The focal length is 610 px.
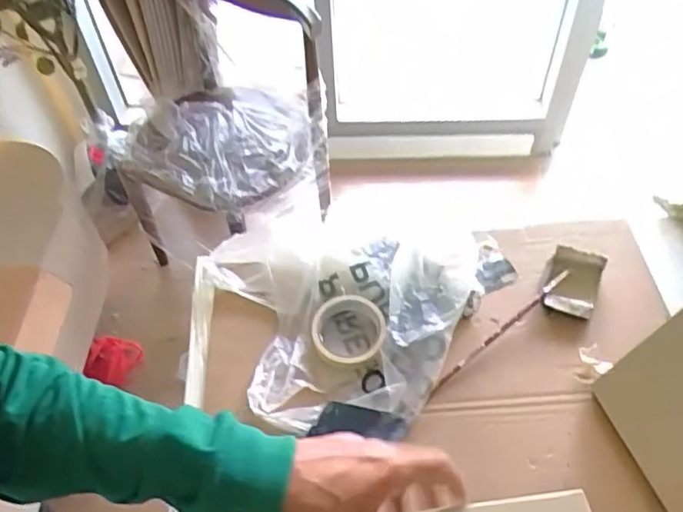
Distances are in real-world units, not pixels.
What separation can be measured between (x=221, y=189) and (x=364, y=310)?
2.391ft

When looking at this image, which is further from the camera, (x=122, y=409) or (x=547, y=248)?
(x=547, y=248)

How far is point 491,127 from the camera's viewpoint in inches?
82.47

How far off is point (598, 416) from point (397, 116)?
1493mm

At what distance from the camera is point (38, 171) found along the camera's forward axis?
1381mm

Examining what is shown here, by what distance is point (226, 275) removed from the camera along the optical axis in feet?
2.799

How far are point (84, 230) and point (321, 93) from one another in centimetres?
68.4

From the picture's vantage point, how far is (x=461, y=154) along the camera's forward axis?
216.7 centimetres

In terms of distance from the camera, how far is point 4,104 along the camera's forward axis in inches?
69.84

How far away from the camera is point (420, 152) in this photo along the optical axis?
2173 mm

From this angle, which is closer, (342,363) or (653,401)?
(653,401)

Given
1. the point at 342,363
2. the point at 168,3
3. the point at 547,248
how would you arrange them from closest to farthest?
the point at 342,363, the point at 547,248, the point at 168,3

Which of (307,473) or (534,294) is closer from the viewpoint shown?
(307,473)

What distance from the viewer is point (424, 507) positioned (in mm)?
465

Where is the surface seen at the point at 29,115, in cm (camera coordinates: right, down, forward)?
(-93.2, -41.9, 182.0)

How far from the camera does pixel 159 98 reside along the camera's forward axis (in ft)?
5.357

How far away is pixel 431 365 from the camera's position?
754 millimetres

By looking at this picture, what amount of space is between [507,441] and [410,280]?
0.230m

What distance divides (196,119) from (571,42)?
1.373 metres

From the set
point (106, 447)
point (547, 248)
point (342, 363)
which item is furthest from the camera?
point (547, 248)

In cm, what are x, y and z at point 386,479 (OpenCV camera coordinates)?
(3.2, 15.6, 42.7)

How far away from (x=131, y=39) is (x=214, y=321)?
1036mm

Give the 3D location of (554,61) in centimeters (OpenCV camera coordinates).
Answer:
(74.9, -68.4, 213.7)
